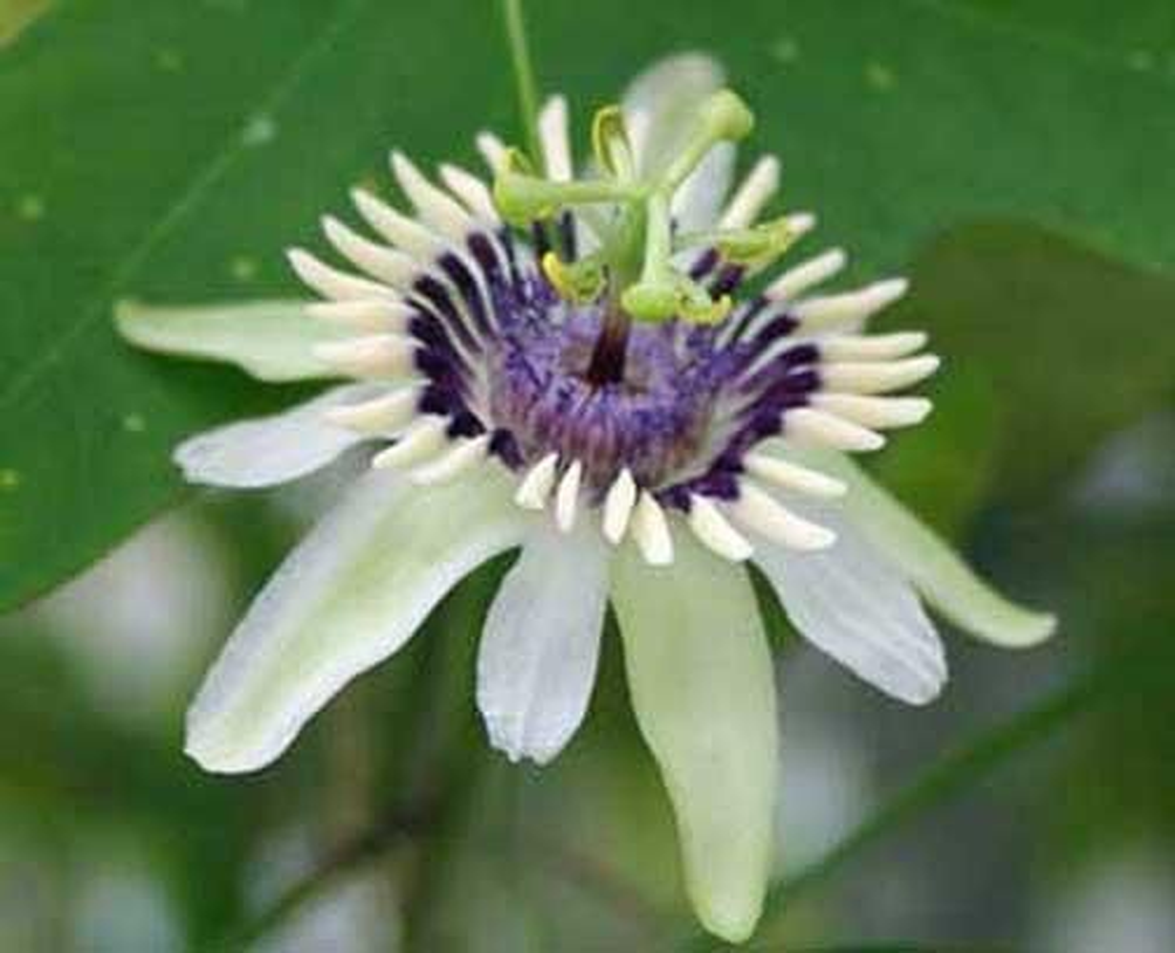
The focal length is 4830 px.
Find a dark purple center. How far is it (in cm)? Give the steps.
Location: (614, 408)
Endpoints: (413, 333), (801, 403)
Size in the image = √((801 − 413)² + (403 − 333)²) = 394 px
Physical size ≈ 1.9 cm
Depth = focal length × physical size / size in the image = 4830 × 1.9 / 394 = 23.3 cm
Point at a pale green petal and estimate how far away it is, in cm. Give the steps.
Location: (708, 722)
Endpoints: (679, 535), (745, 937)
Size in the image = √((745 − 679)² + (937 − 535)²) = 407 px
Physical size ≈ 1.9 cm
Depth = focal length × physical size / size in the image = 4830 × 1.9 / 407 = 22.5 cm
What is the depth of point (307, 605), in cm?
22.2
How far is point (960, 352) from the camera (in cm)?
27.8
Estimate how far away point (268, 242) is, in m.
0.24
